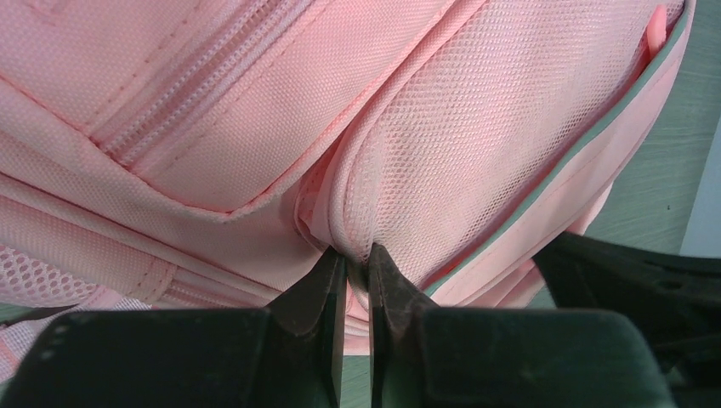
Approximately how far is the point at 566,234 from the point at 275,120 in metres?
0.198

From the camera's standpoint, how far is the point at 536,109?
0.516 ft

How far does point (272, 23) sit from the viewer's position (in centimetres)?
8.4

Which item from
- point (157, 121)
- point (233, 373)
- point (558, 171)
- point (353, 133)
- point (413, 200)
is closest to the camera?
point (233, 373)

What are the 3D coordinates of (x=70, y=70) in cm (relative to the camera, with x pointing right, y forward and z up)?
(-5.7, 7.2, 2.6)

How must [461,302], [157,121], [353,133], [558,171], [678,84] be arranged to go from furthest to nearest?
[678,84]
[461,302]
[558,171]
[353,133]
[157,121]

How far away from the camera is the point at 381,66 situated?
106mm

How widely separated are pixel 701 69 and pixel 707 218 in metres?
0.266

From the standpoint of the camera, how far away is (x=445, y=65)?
4.85 inches

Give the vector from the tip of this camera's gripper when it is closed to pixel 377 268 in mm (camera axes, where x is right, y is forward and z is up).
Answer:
(8, -39, -1)

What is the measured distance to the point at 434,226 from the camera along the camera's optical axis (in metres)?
0.158

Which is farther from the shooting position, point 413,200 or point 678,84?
point 678,84

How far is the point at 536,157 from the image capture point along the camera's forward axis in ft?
0.585

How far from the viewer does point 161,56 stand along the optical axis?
7.8cm

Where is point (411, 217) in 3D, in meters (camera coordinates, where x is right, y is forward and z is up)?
(0.021, 0.147, -0.005)

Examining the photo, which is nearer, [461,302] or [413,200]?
[413,200]

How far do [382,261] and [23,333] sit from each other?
18.4 centimetres

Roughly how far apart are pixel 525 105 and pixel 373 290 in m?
0.107

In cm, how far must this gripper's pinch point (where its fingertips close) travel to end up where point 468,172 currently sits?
5.7

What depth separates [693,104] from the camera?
1.670 ft

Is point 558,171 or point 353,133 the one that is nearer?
point 353,133

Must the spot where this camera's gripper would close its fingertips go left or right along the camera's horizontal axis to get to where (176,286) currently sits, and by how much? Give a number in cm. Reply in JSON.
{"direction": "left", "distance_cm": 6.2}

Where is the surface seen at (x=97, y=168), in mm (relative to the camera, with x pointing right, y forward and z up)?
(-59, 82, 8)

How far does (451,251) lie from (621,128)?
0.117 metres

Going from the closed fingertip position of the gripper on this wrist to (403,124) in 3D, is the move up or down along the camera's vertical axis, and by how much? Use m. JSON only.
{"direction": "up", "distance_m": 0.046}

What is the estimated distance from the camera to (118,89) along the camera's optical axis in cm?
7.7

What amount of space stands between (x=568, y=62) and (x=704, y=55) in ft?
1.710
